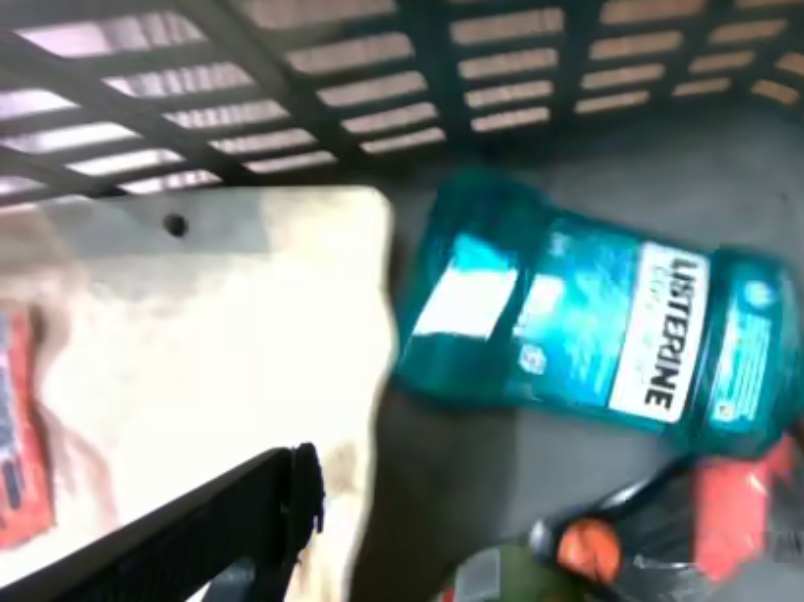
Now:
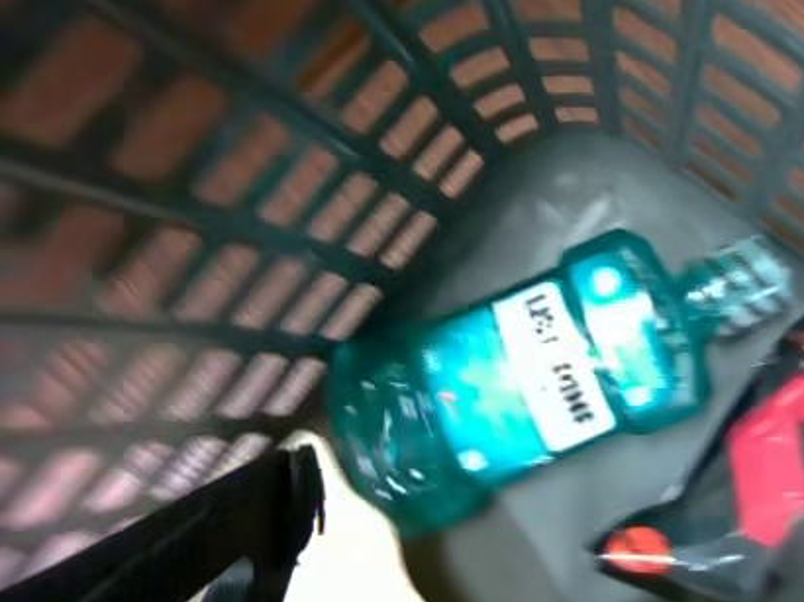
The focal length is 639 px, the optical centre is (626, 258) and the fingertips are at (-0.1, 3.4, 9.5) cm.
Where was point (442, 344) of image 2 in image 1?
[580, 239]
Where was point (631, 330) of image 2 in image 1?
[758, 350]
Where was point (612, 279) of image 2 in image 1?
[764, 297]
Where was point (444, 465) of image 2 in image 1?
[496, 342]
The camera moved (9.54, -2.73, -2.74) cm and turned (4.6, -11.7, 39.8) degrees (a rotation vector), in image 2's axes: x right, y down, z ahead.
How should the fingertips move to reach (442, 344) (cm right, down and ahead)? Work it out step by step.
Match in image 1: (580, 239)
Lens distortion: small
Without the rotation = (580, 239) rotated by (-4.6, 11.7, -39.8) degrees = (717, 277)
Disparity in x = 717 - 442 = 275 px
Pixels from centre = 717 - 626 = 91 px
Depth = (focal length * move right - pixels from centre * move ahead) / disparity = (639 * 9.54 - 91 * (-2.74)) / 275 = (6096.06 - (-249.34)) / 275 = 6345.4 / 275 = 23.1 cm
Right of the camera = (x - centre x) * depth / focal length = (442 - 626) * 23.1 / 639 = -6.7 cm
Down from the camera = (y - centre y) * depth / focal length = (344 - 258) * 23.1 / 639 = 3.1 cm
From the fingertips = (right, down, depth) - fingertips = (-6.7, 3.1, 23.1) - (-0.1, 3.4, 9.5) = (-6.6, -0.3, 13.6) cm
Between the fingers? no
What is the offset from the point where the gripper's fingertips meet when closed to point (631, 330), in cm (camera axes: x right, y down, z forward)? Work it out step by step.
Match in image 1: (758, 350)
Lens distortion: small
Without the rotation = (758, 350) rotated by (-4.6, 11.7, -39.8) degrees = (943, 246)
Disparity in x = 943 - 631 = 312 px
Pixels from centre = 943 - 626 = 317 px
Depth = (focal length * move right - pixels from centre * move ahead) / disparity = (639 * 9.54 - 317 * (-2.74)) / 312 = (6096.06 - (-868.58)) / 312 = 6964.64 / 312 = 22.3 cm
Right of the camera = (x - centre x) * depth / focal length = (631 - 626) * 22.3 / 639 = 0.2 cm
Down from the camera = (y - centre y) * depth / focal length = (330 - 258) * 22.3 / 639 = 2.5 cm
From the fingertips = (right, down, depth) - fingertips = (0.2, 2.5, 22.3) - (-0.1, 3.4, 9.5) = (0.3, -0.9, 12.8) cm
Between the fingers? no
